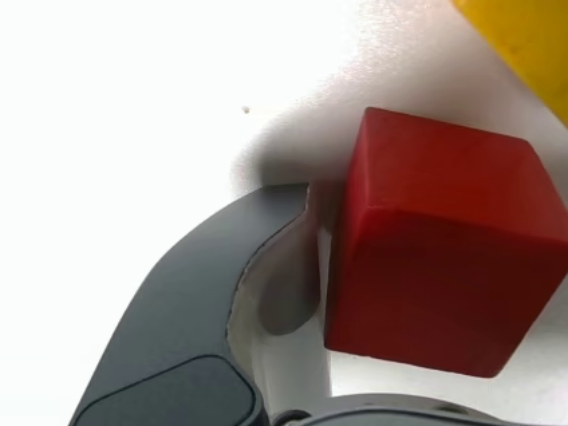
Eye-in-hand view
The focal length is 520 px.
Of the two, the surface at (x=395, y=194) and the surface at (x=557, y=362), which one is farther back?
surface at (x=557, y=362)
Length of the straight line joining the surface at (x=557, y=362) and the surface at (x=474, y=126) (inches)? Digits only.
3.6
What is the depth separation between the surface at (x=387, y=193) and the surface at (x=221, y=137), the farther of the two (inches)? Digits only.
1.4
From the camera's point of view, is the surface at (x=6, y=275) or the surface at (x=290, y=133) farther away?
surface at (x=6, y=275)
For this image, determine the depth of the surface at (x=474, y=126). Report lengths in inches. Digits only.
4.7
